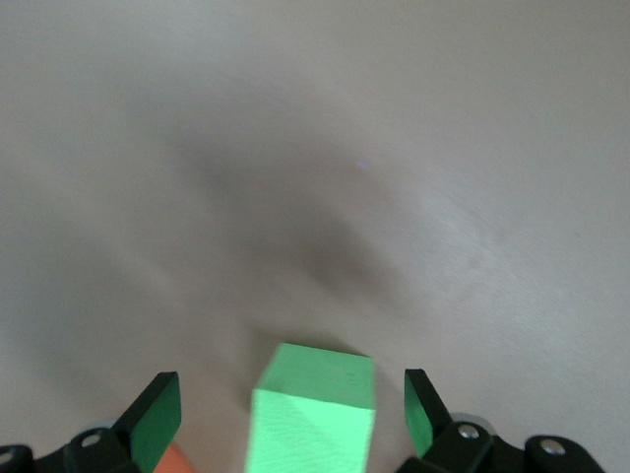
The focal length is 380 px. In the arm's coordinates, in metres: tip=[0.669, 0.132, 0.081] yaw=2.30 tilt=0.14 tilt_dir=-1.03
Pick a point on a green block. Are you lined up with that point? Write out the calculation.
Green block: pixel (313, 403)
Spot straight below the gripper: (317, 318)
Error right in the image ~ 0.004 m
Error up in the image ~ -0.028 m
Image right, in the arm's axes = (cos(yaw), sin(yaw)) = (cos(2.30), sin(2.30)) = (-0.666, 0.746)
Image up, in the arm's axes = (-sin(yaw), cos(yaw)) = (-0.746, -0.666)
Move = error right * image right + error up * image up = 0.004 * (-0.666, 0.746) + (-0.028) * (-0.746, -0.666) = (0.018, 0.022) m
Target = tip + move = (0.669, 0.132) + (0.018, 0.022) = (0.687, 0.154) m
Distance to move = sqrt(0.018**2 + 0.022**2) = 0.028 m
Lined up (within 0.02 m)? 0.028 >= 0.02, so no
